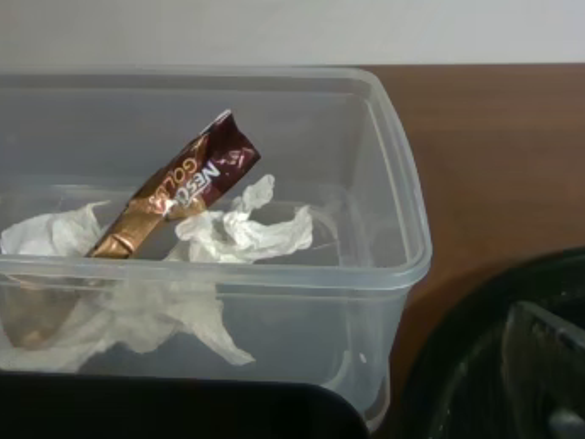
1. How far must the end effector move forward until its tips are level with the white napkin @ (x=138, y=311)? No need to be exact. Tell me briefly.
11 centimetres in the pointing direction.
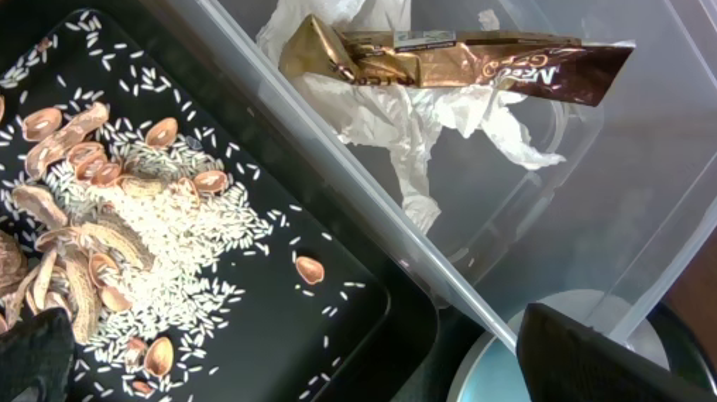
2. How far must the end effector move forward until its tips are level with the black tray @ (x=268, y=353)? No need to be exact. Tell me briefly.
12 centimetres in the pointing direction.
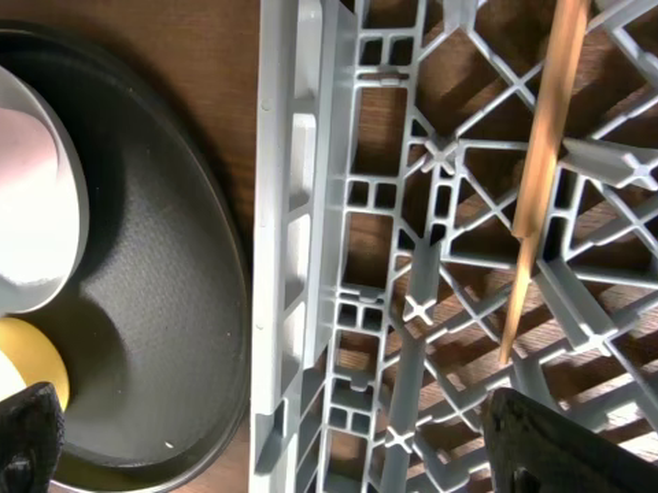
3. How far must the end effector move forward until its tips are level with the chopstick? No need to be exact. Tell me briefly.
12 centimetres in the pointing direction.
